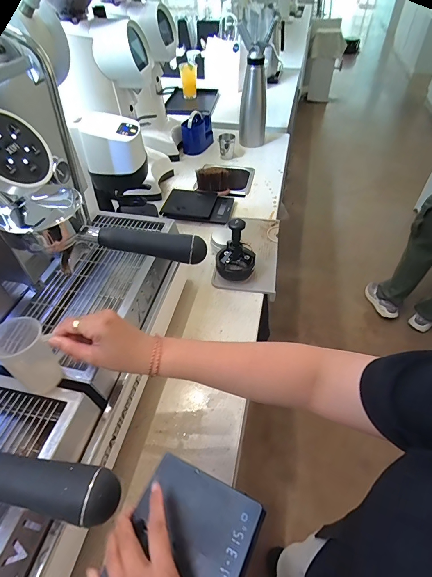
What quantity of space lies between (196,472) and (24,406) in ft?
0.722

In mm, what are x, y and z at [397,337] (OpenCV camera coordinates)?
(775, 207, 1392)

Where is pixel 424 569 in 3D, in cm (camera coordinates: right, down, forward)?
(12.4, 16.6, 19.3)

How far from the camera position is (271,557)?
992mm

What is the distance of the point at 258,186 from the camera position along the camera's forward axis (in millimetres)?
957

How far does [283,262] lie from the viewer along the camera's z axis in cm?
164.0

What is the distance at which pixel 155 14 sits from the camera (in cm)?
82.2

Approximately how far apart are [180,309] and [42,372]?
310 millimetres

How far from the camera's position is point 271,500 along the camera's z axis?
1.077 metres

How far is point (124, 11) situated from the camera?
2.710 feet

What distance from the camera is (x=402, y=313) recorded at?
1429mm

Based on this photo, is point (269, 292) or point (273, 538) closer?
point (269, 292)

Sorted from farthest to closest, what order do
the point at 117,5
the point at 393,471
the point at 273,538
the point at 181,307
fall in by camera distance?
the point at 273,538 → the point at 117,5 → the point at 181,307 → the point at 393,471

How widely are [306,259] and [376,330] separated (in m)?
0.475

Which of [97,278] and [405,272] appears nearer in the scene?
[97,278]

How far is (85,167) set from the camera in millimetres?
699

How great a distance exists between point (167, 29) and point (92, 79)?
0.346 m

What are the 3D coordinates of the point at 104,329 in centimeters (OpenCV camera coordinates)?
(-11.9, 4.4, 34.9)

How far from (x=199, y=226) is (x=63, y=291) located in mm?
425

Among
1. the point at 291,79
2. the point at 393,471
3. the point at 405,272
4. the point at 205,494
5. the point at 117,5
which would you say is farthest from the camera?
the point at 291,79

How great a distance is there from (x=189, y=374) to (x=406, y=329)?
1356 mm

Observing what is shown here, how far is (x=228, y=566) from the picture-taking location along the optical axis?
0.296 meters

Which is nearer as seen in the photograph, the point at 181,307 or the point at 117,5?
the point at 181,307
